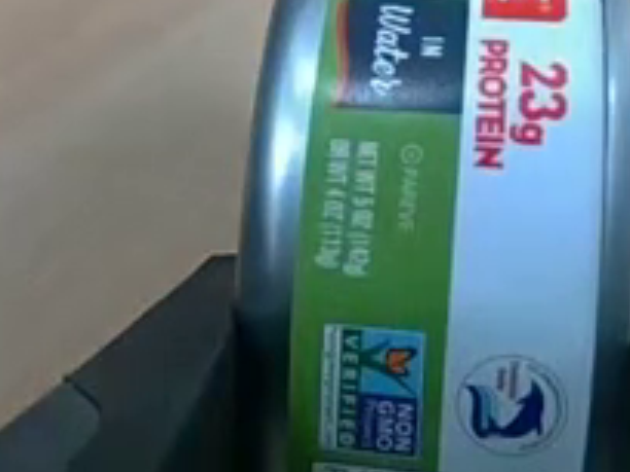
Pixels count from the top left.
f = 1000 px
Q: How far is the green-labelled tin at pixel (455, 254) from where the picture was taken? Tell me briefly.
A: About 0.082 metres.
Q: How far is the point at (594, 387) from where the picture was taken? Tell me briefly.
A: Maybe 0.082 metres.
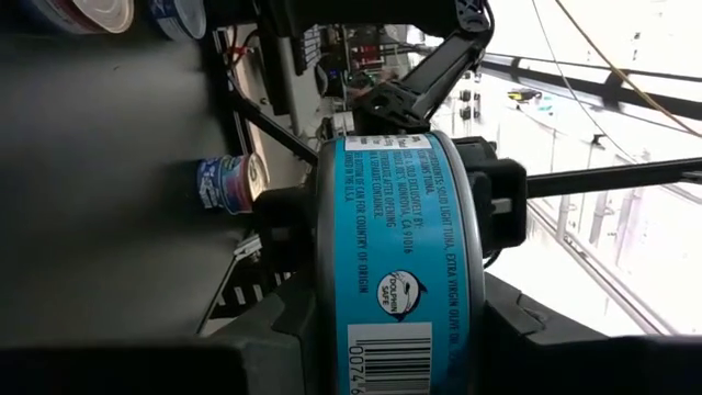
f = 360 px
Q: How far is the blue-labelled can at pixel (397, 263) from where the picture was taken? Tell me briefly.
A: About 0.072 metres.
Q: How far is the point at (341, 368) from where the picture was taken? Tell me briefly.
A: Maybe 0.072 metres.
